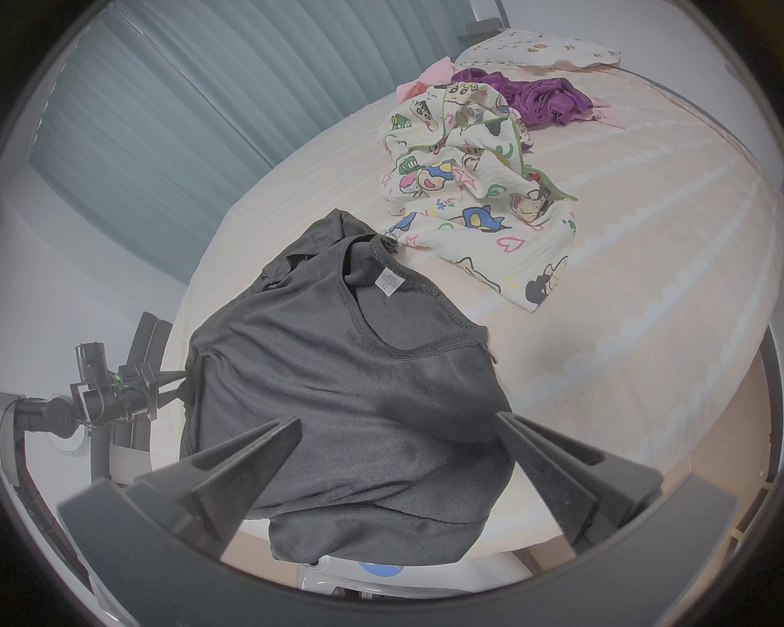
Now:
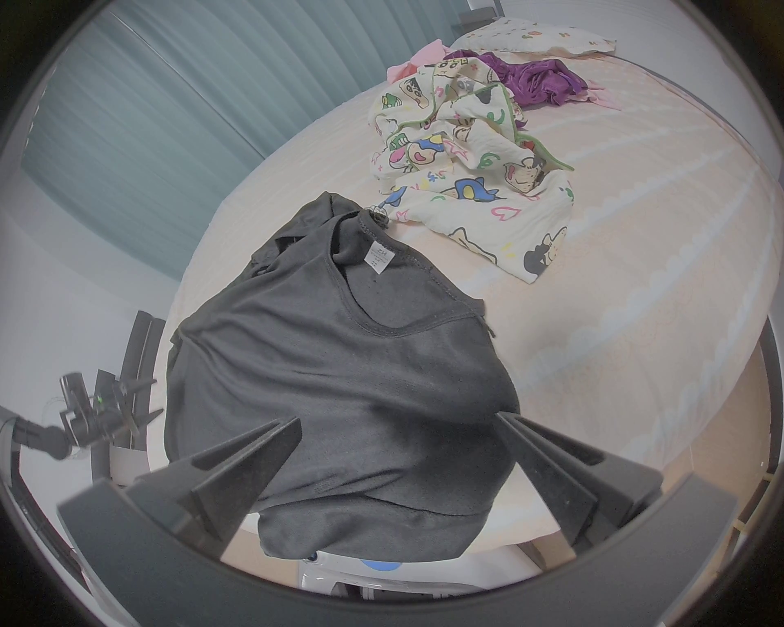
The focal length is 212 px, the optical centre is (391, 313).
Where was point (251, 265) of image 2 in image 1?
[261, 278]
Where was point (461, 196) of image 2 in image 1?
[468, 224]
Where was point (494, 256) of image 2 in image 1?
[498, 285]
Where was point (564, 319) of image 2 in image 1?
[560, 346]
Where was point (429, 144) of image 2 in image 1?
[439, 172]
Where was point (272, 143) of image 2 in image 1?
[278, 151]
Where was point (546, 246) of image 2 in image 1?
[548, 276]
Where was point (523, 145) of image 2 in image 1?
[529, 177]
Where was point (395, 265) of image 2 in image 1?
[404, 289]
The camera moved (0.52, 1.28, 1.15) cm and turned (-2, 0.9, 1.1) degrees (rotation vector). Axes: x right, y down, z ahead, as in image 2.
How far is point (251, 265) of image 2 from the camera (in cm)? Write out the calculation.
In image 1: (261, 278)
Lens distortion: too large to triangulate
Depth by eye ~ 30.6 cm
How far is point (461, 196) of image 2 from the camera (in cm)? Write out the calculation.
In image 1: (468, 224)
Lens distortion: too large to triangulate
Depth by eye ~ 16.8 cm
